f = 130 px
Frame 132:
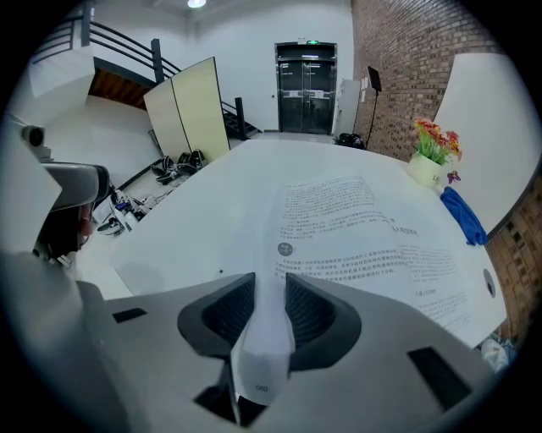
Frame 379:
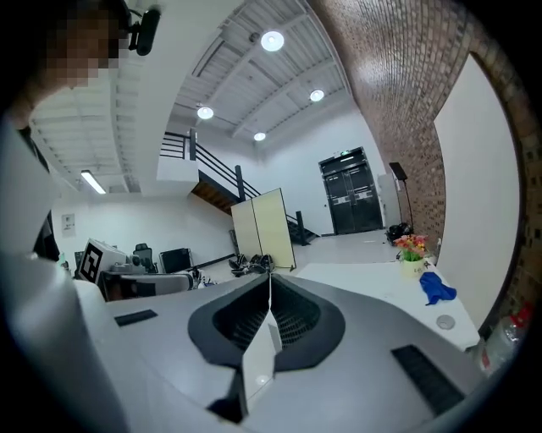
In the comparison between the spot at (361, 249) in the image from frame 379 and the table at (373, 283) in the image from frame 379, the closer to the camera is the table at (373, 283) in the image from frame 379.
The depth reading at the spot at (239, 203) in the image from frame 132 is 0.20m.
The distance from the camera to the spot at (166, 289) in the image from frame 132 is 0.11m.
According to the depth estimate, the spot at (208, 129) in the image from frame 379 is 4.80m from the camera.
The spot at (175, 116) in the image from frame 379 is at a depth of 3.66m.
